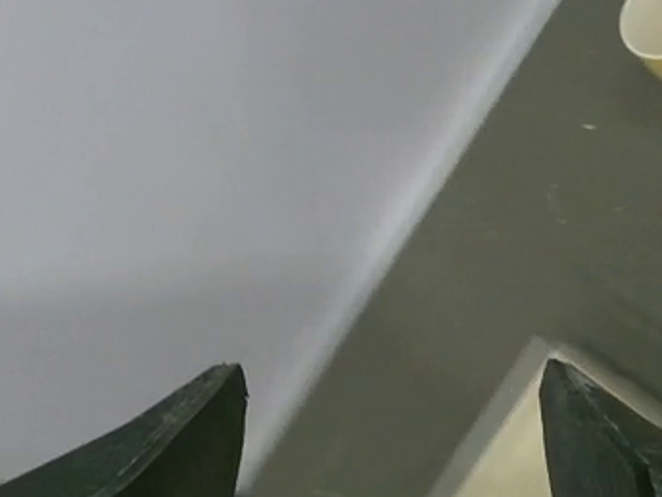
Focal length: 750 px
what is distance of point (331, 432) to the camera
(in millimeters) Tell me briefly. Looking through the camera, point (331, 432) is about 817 mm away.
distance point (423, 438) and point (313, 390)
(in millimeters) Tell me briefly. The actual distance between point (423, 438) and point (313, 390) is close to 173 mm.
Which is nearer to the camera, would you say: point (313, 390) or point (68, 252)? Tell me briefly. In the comparison between point (313, 390) and point (68, 252), the closer to the camera is point (68, 252).
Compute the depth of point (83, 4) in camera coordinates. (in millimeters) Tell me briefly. Point (83, 4) lies at roughly 572 mm from the camera.
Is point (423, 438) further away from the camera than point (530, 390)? yes
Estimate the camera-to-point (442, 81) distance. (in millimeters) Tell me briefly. Point (442, 81) is at a depth of 773 mm.
